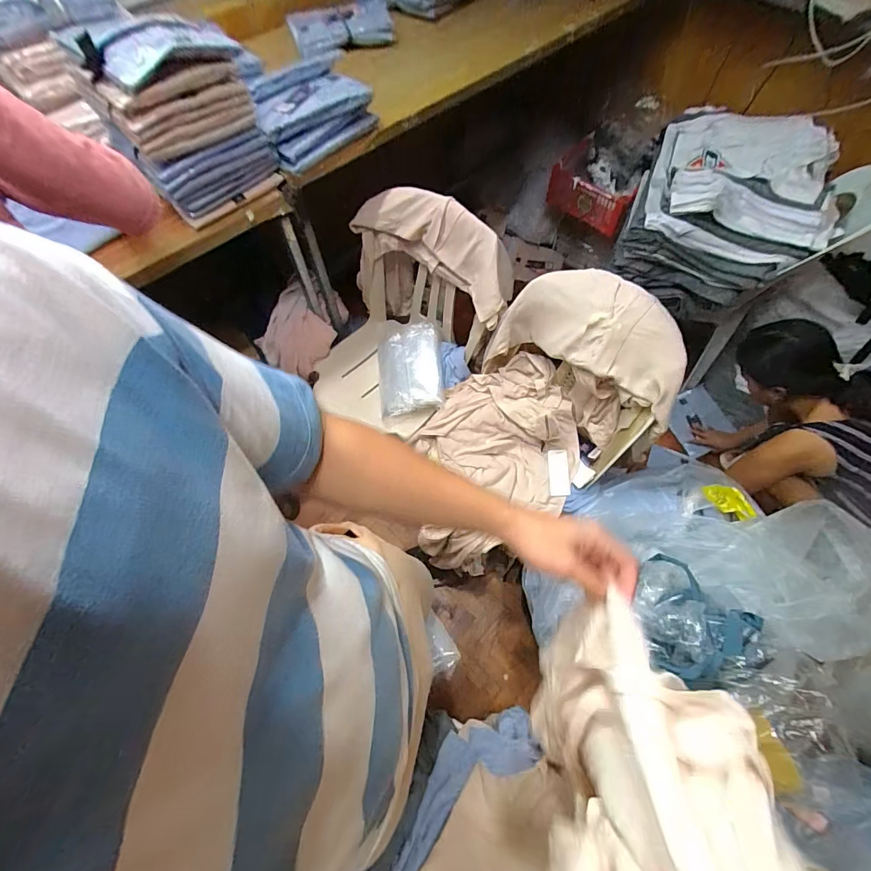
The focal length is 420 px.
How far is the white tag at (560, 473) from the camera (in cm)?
106.6
